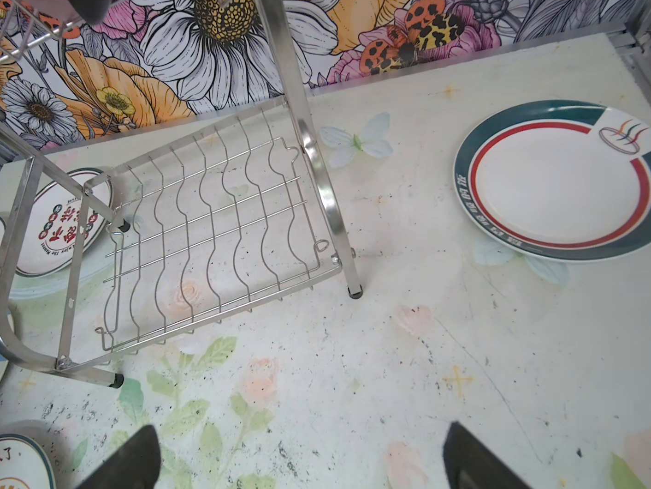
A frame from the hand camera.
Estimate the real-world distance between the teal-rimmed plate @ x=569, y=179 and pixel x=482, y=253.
4.9in
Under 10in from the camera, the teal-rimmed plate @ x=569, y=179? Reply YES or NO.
NO
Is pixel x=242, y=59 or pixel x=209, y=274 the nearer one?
pixel x=209, y=274
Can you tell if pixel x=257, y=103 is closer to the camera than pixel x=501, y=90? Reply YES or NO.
NO
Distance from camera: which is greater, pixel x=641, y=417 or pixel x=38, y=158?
pixel x=38, y=158
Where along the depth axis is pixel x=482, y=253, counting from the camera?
13.8in
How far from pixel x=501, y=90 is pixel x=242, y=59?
15.3in
